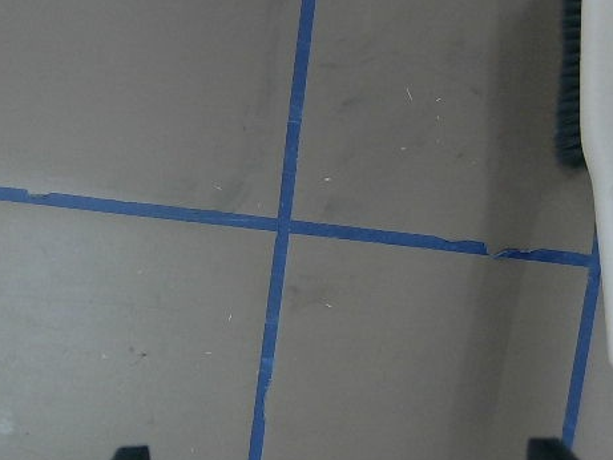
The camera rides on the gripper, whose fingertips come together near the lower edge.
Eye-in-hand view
wrist cam says up or down from the gripper axis for the brush at <609, 113>?
Answer: Up.
In image terms, is the brush at <609, 113> left of the end effector? (Y/N)
Answer: N.
What forward advance puts the fingertips level with the brush at <609, 113>?
Answer: 256 millimetres.
